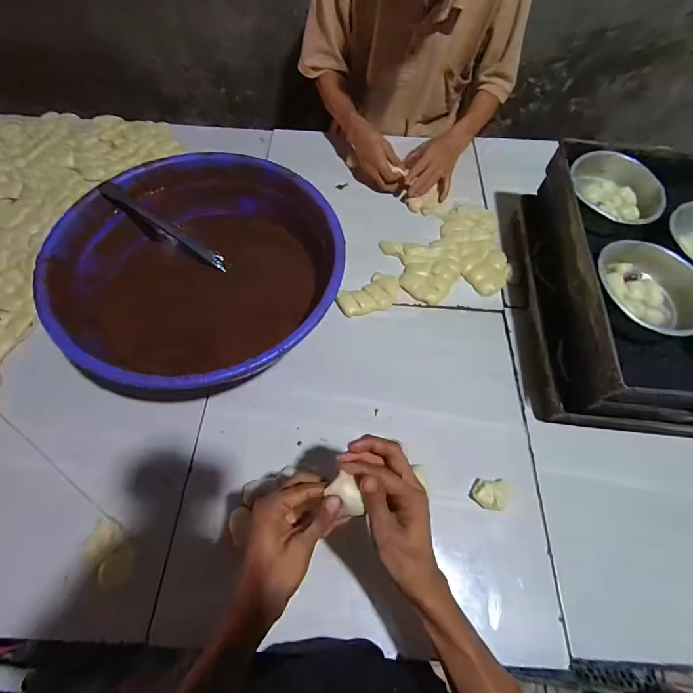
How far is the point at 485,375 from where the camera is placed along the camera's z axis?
0.612m

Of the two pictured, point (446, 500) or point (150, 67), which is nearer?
point (446, 500)

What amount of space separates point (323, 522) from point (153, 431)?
48.2cm

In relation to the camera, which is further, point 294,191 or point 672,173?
point 672,173

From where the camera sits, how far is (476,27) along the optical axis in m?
0.742

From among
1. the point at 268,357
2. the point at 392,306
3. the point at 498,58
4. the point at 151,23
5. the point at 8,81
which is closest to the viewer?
the point at 268,357

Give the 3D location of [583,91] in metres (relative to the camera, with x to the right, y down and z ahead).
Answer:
(0.779, -0.842, 1.193)

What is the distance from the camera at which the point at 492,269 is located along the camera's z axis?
715 millimetres

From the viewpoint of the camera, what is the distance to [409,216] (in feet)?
2.610

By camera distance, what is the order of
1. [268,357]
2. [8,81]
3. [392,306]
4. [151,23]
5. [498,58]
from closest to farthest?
[268,357] → [392,306] → [498,58] → [8,81] → [151,23]

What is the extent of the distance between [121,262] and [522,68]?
1.288 meters

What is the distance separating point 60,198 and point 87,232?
300 millimetres

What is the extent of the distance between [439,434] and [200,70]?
1.219 meters

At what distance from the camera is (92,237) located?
0.573m

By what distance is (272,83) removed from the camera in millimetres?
1128

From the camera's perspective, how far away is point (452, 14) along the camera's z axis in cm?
71.8

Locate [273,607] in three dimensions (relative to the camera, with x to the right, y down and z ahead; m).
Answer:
(-0.059, 0.210, 0.323)

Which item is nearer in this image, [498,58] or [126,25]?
[498,58]

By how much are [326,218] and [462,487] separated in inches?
17.87

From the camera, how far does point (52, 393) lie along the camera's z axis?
565mm

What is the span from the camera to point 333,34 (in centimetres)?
76.2

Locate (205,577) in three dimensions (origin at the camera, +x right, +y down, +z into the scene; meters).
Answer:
(-0.178, 0.289, 0.499)

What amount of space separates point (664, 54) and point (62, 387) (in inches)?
65.20
